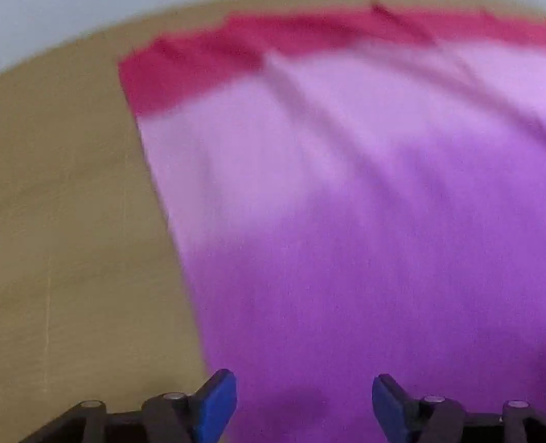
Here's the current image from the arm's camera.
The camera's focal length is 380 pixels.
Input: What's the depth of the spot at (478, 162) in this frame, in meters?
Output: 0.282 meters
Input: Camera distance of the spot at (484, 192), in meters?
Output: 0.262 meters
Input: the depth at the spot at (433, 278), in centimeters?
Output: 22.1 centimeters
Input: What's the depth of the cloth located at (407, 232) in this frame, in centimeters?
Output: 24.4 centimeters
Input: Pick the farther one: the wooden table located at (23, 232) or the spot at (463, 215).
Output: The wooden table located at (23, 232)
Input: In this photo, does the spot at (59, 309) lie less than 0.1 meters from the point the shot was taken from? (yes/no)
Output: No
